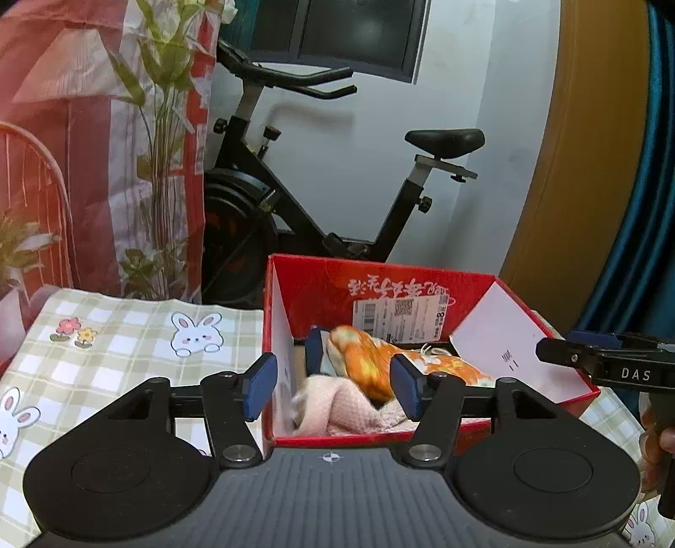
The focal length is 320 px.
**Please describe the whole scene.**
An open red cardboard box holding soft fabric items sits on a table with a checked, rabbit-patterned cloth. A black gripper with blue-tipped fingers is in front of it, and part of another black device held by a hand is at the right. Behind the table are a black exercise bike, a printed plant curtain on the left and a teal curtain on the right.

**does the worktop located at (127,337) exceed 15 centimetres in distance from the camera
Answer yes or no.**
yes

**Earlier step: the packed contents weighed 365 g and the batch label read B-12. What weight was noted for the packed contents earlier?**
365 g

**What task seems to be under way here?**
It looks like soft cloth items are being put into or taken out of an open container with a gripper.

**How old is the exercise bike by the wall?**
The photo doesn't show how old the bike is, so I can't tell.

